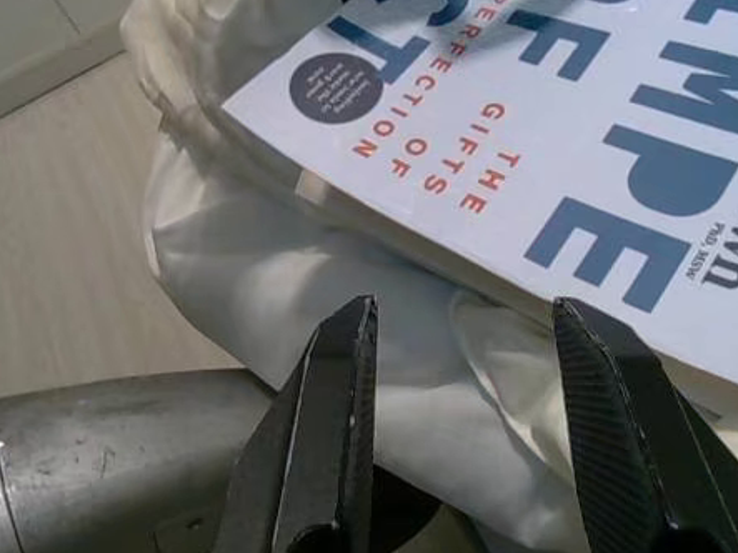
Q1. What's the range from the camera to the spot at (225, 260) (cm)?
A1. 32.0

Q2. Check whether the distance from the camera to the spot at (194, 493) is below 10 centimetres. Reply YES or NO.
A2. NO

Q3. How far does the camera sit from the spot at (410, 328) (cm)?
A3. 23.8

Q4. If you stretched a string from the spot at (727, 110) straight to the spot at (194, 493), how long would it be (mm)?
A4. 265

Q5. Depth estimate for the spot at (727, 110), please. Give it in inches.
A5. 7.1

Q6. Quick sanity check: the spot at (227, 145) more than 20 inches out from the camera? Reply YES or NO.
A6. NO

